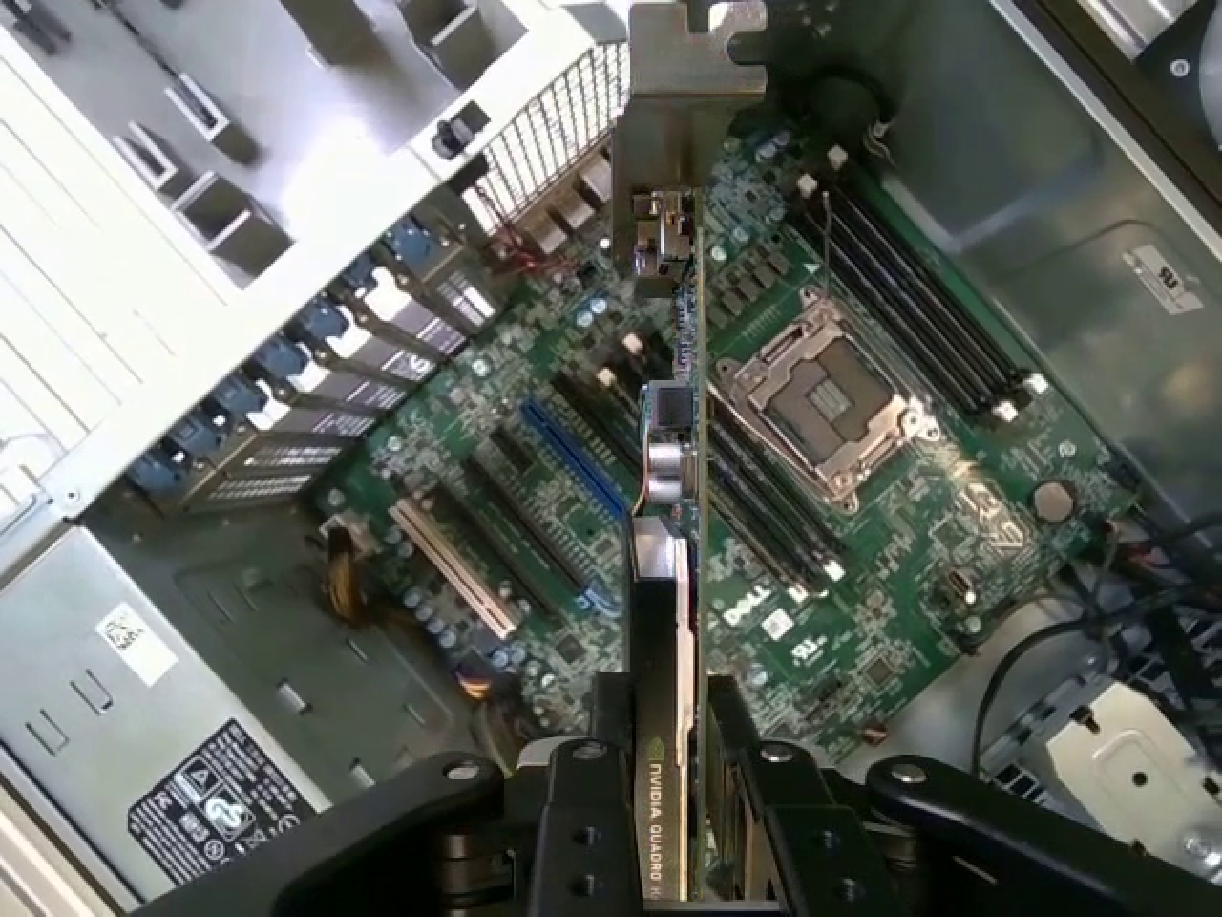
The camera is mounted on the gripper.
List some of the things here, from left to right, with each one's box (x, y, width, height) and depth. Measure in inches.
- green motherboard: [319, 136, 815, 624], 14.9 in
- black cable: [808, 63, 91, 61], 13.4 in
- black cable: [968, 585, 248, 194], 13.8 in
- black cable: [1132, 512, 90, 36], 14.8 in

